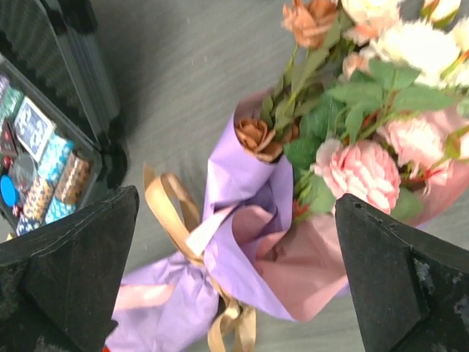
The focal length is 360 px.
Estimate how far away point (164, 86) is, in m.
0.49
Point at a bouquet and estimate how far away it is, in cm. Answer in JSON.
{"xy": [372, 125], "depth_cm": 29.6}
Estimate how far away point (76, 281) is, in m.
0.09
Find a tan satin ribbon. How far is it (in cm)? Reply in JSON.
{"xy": [235, 320], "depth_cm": 37.6}
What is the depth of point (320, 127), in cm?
33.1
